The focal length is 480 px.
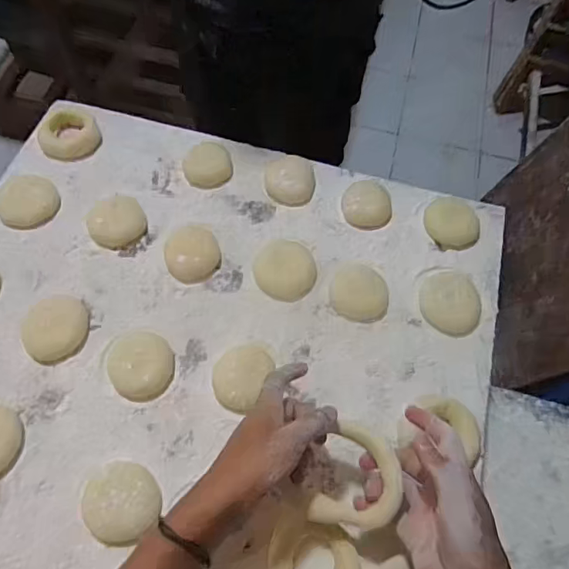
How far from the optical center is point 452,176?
5.091ft

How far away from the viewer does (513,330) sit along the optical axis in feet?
3.151

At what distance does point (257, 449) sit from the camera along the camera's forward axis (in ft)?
1.115

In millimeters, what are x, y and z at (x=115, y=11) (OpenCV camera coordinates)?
(-475, -763, 1364)

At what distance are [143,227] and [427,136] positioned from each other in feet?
4.609

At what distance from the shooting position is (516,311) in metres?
0.972

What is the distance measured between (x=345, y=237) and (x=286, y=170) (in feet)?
0.341

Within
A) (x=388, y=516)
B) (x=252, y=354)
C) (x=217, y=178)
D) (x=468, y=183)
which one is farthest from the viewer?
(x=468, y=183)

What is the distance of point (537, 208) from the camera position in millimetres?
1055

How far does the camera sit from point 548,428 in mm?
548

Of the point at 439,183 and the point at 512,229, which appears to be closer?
the point at 512,229

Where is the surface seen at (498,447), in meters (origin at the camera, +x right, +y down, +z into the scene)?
(0.240, 0.183, 0.541)

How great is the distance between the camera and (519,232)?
108.4 cm

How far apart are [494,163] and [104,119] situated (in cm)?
133.1

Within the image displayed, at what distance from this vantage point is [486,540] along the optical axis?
12.00 inches

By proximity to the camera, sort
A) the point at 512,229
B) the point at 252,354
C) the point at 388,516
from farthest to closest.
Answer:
the point at 512,229
the point at 252,354
the point at 388,516

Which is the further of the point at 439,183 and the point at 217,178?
the point at 439,183

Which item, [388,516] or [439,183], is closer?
[388,516]

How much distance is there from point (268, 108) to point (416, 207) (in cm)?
45.9

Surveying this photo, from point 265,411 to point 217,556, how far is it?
0.441 feet

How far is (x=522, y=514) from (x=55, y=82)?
5.132 ft

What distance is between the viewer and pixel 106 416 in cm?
44.0

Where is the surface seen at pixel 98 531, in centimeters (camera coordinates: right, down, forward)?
(-15.2, 20.2, 38.5)
